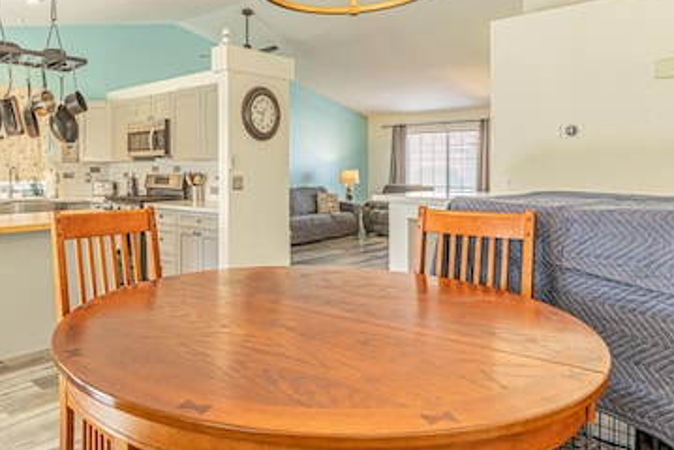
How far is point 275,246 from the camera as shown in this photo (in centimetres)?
501

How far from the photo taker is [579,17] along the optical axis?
374 cm

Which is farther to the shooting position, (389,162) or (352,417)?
(389,162)

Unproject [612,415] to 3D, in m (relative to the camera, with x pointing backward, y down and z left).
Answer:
(-1.62, 0.49, -0.71)

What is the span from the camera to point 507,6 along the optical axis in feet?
18.9

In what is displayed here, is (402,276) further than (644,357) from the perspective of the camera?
Yes

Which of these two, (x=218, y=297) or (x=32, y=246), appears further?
(x=32, y=246)

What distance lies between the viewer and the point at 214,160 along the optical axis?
491 cm

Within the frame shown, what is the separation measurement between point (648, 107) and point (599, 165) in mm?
442

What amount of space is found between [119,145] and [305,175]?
4.10 metres

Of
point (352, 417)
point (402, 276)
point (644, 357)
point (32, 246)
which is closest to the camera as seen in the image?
point (352, 417)

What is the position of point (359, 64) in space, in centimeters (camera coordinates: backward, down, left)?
(-815, -247, -31)

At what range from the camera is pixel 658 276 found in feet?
5.02

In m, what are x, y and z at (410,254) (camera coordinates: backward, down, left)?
(-4.34, 0.20, -0.53)

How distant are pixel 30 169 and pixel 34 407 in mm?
4159

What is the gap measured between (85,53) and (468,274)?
5.55m

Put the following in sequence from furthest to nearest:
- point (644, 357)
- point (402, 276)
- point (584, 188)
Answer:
1. point (584, 188)
2. point (402, 276)
3. point (644, 357)

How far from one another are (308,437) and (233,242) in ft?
12.5

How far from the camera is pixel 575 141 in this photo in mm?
3842

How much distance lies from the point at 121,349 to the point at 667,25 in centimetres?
365

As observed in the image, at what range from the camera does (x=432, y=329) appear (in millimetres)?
1362

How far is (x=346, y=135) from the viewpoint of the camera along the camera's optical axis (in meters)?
10.4

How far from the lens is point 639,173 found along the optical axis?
3.65m
